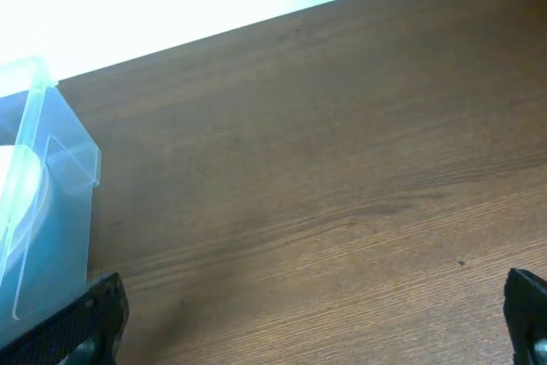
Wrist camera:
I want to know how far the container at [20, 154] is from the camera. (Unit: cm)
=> 31.7
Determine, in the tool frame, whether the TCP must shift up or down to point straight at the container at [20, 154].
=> down
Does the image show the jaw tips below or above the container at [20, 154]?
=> below
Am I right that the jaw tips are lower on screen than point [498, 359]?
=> no
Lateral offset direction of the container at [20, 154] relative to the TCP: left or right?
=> left
